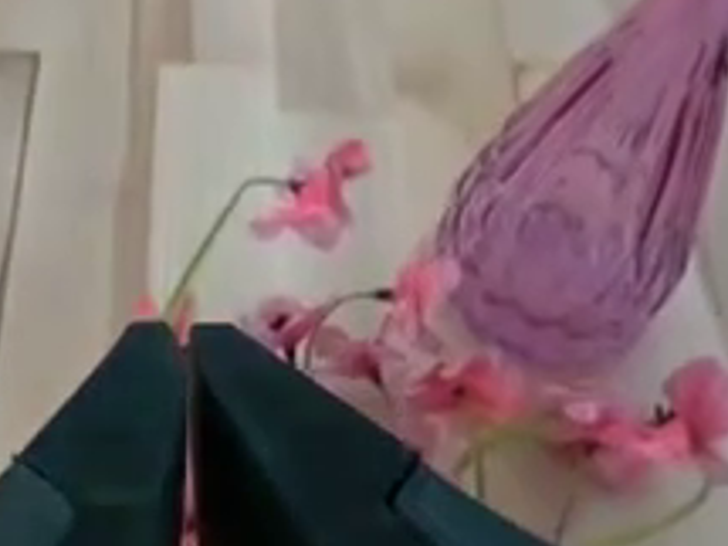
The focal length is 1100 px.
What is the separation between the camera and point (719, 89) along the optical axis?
297 millimetres

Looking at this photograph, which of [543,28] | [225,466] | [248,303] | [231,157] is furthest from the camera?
[543,28]

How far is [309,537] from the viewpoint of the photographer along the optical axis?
0.227 ft

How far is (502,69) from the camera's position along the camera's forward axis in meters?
0.43

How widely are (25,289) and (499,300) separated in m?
0.14

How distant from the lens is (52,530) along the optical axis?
0.209 feet

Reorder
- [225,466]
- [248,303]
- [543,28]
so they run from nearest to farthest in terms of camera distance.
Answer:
[225,466]
[248,303]
[543,28]

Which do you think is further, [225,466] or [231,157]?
[231,157]

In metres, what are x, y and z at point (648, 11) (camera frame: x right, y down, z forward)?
(0.066, -0.063, 0.284)

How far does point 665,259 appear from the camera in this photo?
0.33 metres

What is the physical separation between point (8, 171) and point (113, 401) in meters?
0.29

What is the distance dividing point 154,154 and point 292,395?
0.959ft

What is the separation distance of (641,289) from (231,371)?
257 mm

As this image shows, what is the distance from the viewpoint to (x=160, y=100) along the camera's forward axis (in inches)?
15.19

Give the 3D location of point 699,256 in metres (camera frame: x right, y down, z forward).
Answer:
(0.105, -0.007, 0.395)

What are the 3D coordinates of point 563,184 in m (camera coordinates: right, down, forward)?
(0.051, -0.024, 0.317)

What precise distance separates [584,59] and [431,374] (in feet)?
0.30

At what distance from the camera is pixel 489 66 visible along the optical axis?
0.43 m

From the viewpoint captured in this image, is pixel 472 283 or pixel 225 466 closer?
pixel 225 466

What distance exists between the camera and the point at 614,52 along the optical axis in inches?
11.68

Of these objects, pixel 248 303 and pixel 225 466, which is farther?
pixel 248 303

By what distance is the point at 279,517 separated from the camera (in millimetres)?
75
